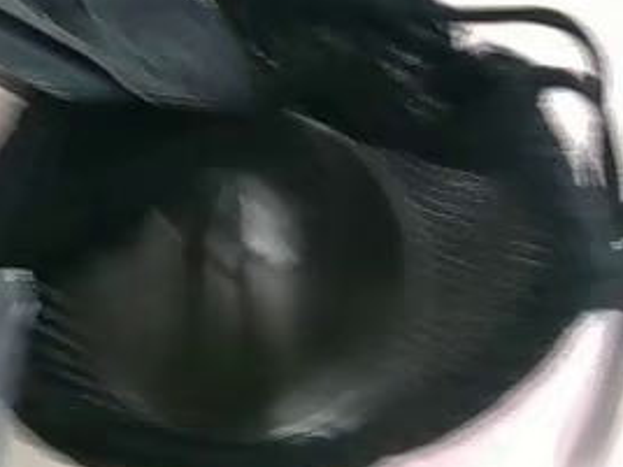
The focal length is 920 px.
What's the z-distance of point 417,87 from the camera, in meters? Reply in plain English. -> Looking through the camera, point 417,87 is about 0.118 m away.
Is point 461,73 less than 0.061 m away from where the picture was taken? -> No.
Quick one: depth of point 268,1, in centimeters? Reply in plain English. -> Point 268,1 sits 12.0 cm from the camera.
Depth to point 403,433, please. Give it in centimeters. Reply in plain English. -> Measured from the camera, point 403,433 is 11.0 cm away.
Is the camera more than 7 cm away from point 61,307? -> Yes.
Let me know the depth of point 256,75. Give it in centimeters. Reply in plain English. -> The estimated depth of point 256,75 from the camera is 12.4 cm.
